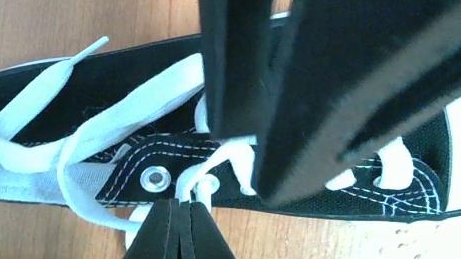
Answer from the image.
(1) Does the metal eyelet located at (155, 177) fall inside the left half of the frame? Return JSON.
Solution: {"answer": "yes"}
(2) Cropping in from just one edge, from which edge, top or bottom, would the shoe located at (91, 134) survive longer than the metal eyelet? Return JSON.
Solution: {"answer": "bottom"}
